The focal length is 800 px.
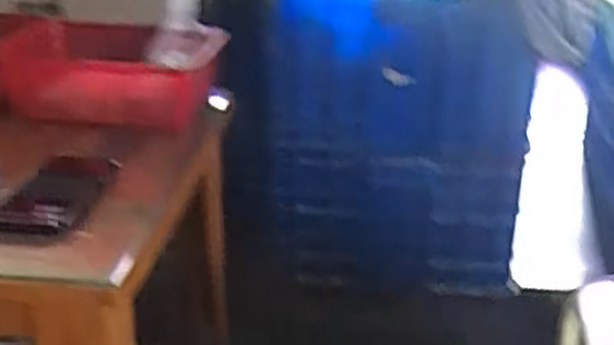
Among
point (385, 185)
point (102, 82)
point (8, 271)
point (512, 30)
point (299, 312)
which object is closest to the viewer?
point (8, 271)

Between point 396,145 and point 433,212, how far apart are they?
0.435ft

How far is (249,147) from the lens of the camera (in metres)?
1.293

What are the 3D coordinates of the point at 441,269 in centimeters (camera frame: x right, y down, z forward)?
(22.4, 16.1, 132.6)

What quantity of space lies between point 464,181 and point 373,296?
28.0cm

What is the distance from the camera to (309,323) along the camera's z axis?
1.447 m

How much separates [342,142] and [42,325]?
58.3 centimetres

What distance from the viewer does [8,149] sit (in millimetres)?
1176

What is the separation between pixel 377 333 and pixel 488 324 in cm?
20.7

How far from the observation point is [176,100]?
3.323 ft

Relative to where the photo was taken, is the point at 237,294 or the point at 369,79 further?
the point at 237,294

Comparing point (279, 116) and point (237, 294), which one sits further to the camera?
point (237, 294)

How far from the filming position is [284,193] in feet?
4.197

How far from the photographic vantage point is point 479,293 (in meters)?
1.327

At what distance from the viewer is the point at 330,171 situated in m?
1.227

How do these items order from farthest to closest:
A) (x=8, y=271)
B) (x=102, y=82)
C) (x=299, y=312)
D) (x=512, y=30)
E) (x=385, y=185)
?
(x=299, y=312) → (x=385, y=185) → (x=512, y=30) → (x=102, y=82) → (x=8, y=271)

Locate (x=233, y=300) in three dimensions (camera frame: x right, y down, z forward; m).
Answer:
(-0.131, 0.230, 1.449)

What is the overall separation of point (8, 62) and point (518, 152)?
2.443 ft

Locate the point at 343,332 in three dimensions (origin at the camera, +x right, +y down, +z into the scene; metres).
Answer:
(0.066, 0.286, 1.438)

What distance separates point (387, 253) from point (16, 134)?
1.987 feet

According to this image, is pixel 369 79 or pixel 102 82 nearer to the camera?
pixel 102 82

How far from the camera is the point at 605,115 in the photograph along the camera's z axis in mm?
1560

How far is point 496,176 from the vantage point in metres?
1.245
